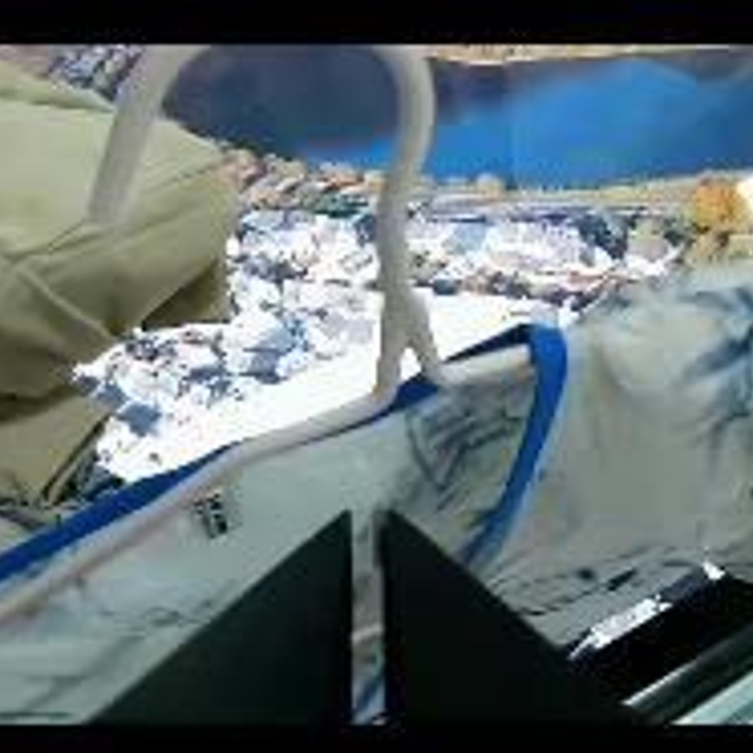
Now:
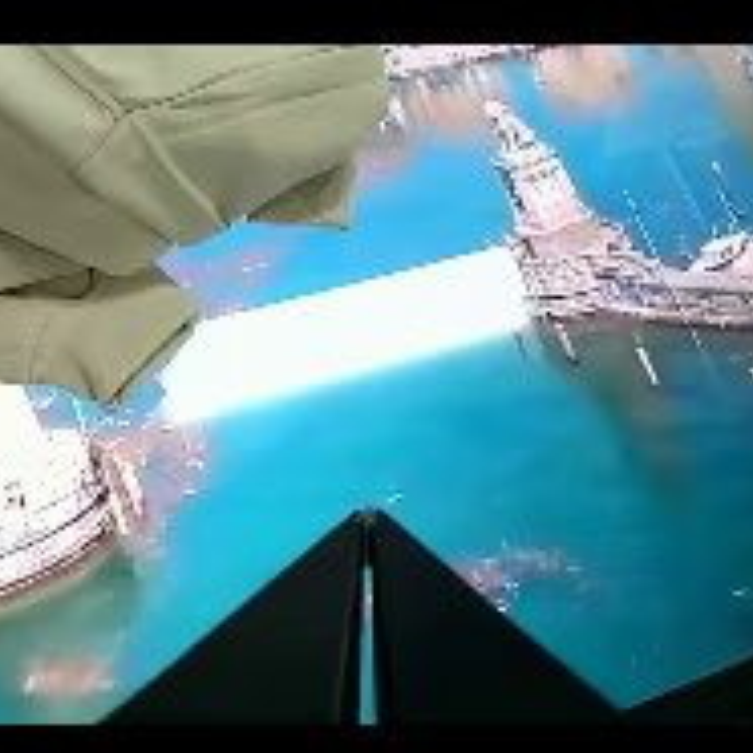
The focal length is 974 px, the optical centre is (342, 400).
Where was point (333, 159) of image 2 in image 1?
[203, 265]
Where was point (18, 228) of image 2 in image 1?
out of view
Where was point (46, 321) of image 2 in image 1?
out of view
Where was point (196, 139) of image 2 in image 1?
[74, 275]
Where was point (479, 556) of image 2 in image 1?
hidden
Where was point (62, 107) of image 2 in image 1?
out of view
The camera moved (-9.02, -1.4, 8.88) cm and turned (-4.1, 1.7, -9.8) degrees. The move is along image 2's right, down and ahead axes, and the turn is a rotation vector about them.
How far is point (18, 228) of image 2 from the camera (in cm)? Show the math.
In image 1: out of view, so can't triangulate
Estimated depth ≈ 53.1 cm
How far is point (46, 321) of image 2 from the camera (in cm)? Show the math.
In image 1: out of view, so can't triangulate
Estimated depth ≈ 54.5 cm
